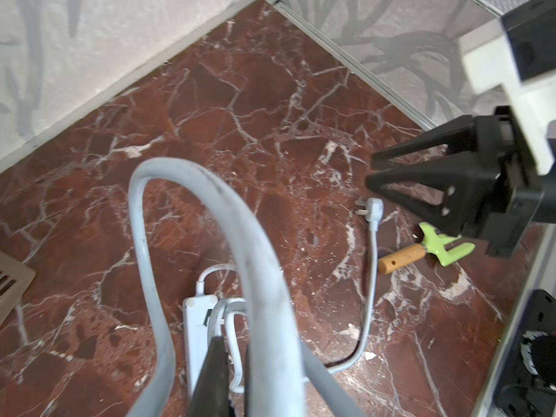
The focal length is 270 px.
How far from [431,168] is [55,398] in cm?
45.1

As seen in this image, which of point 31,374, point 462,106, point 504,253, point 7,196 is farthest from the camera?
point 462,106

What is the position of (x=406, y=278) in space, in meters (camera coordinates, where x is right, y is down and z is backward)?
(0.198, 0.104, -0.464)

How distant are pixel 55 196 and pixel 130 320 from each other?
0.203m

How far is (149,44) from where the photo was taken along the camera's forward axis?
46.2cm

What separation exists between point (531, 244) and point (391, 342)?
1.102 ft

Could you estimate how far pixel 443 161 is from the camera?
22.0cm

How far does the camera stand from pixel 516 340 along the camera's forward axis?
1.557 ft

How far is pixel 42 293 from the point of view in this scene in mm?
311

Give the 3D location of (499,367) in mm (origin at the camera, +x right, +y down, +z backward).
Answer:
(322, 220, -459)

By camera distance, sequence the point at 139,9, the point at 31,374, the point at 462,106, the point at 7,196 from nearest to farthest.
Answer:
the point at 31,374 < the point at 7,196 < the point at 139,9 < the point at 462,106

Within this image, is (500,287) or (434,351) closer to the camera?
(434,351)

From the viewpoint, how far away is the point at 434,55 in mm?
573

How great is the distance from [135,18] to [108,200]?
0.291 metres

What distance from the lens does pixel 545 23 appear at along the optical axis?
0.156m

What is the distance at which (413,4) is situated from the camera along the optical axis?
534 mm

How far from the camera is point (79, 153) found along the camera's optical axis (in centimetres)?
37.6

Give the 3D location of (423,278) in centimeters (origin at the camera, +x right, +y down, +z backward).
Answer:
(22.7, 10.4, -47.3)

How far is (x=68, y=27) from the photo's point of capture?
32.8 cm

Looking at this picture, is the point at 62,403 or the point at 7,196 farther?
the point at 7,196

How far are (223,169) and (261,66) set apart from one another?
9.03 inches

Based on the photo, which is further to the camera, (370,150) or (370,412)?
(370,150)

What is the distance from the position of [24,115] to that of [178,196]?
0.853 ft
